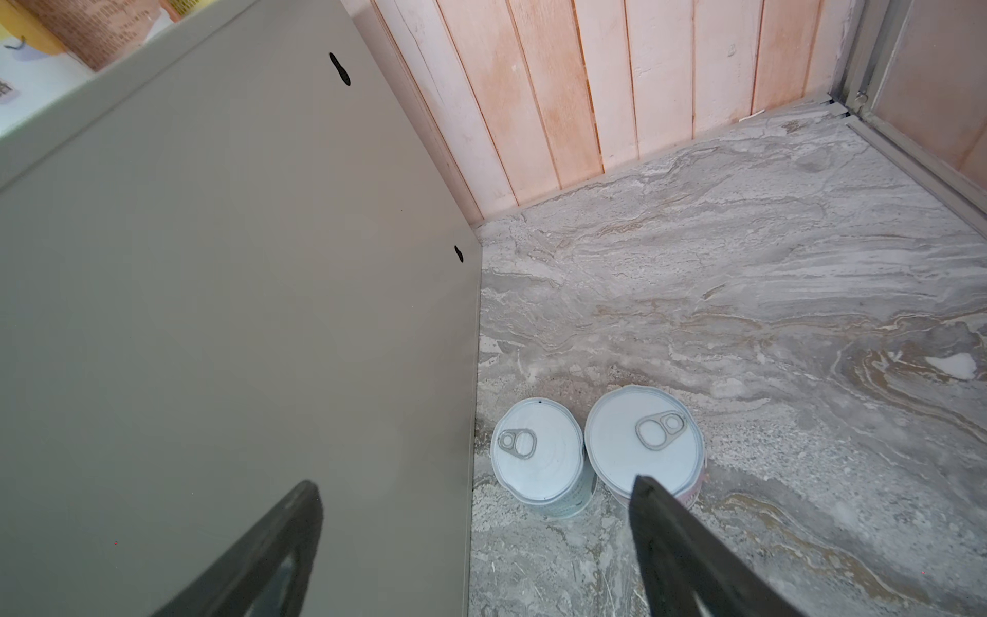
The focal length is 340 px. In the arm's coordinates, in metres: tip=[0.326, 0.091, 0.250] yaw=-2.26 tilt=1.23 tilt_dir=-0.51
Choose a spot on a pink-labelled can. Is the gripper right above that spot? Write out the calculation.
Pink-labelled can: pixel (644, 438)
Going straight down, the gripper lands at: (612, 576)
Error right in the picture: about 0.050 m
Error up in the picture: about 0.066 m
Picture right, in the arm's axes = (cos(yaw), sin(yaw)) = (cos(-2.26), sin(-2.26)) = (-0.636, -0.772)
Picture up, in the arm's axes = (-sin(yaw), cos(yaw)) = (0.772, -0.636)
Move = error right * picture right + error up * picture up = 0.050 * (-0.636, -0.772) + 0.066 * (0.772, -0.636) = (0.019, -0.081) m
Target = tip + move = (0.326, 0.091) + (0.019, -0.081) = (0.345, 0.010) m
Distance to move = sqrt(0.019^2 + (-0.081)^2) = 0.083 m
Lined up (within 0.02 m)? 0.083 >= 0.02, so no
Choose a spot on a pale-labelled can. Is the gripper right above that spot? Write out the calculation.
Pale-labelled can: pixel (537, 458)
Going straight down, the gripper lands at: (612, 576)
Error right in the picture: about -0.028 m
Error up in the picture: about 0.066 m
Picture right, in the arm's axes = (cos(yaw), sin(yaw)) = (cos(-2.26), sin(-2.26)) = (-0.636, -0.772)
Picture up, in the arm's axes = (-sin(yaw), cos(yaw)) = (0.772, -0.636)
Move = error right * picture right + error up * picture up = -0.028 * (-0.636, -0.772) + 0.066 * (0.772, -0.636) = (0.069, -0.020) m
Target = tip + move = (0.326, 0.091) + (0.069, -0.020) = (0.395, 0.071) m
Distance to move = sqrt(0.069^2 + (-0.020)^2) = 0.072 m
Lined up (within 0.02 m)? 0.072 >= 0.02, so no
